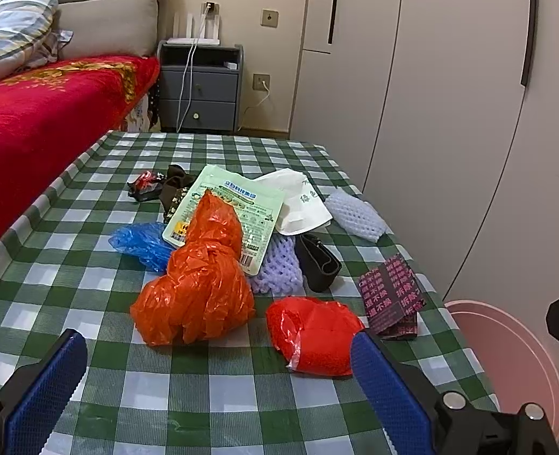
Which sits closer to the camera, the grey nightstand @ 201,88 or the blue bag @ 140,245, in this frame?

The blue bag.

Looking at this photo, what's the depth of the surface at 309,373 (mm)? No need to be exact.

~234 mm.

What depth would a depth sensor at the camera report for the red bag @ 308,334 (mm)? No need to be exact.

~234 mm.

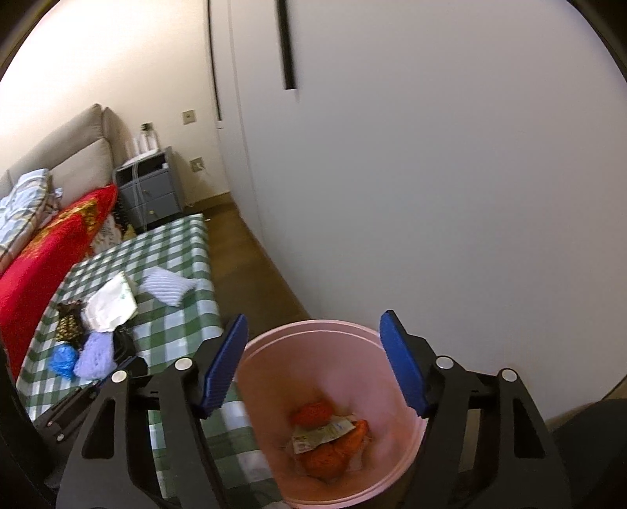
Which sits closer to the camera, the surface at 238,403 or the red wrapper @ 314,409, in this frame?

The surface at 238,403.

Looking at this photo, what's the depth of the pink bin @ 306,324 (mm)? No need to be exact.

~327 mm.

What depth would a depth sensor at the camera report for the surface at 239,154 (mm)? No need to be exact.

~804 mm.

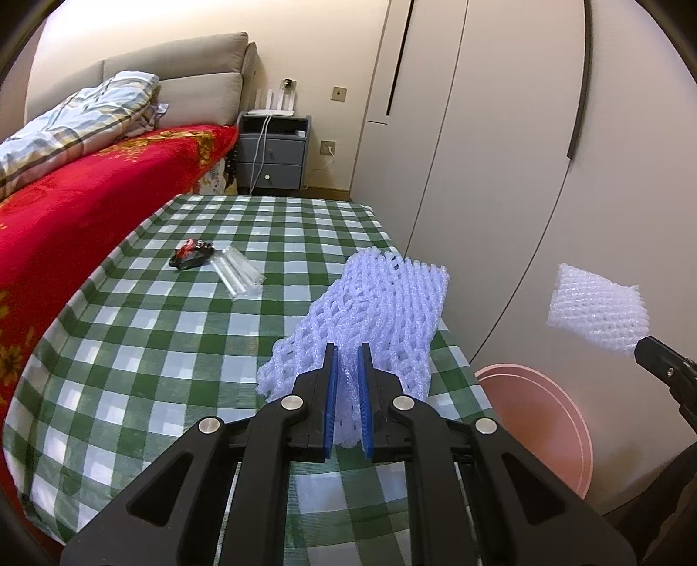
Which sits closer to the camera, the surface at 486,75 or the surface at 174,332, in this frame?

The surface at 174,332.

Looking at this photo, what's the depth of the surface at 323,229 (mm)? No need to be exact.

~492 mm.

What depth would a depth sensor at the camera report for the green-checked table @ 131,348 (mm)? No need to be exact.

~198 mm.

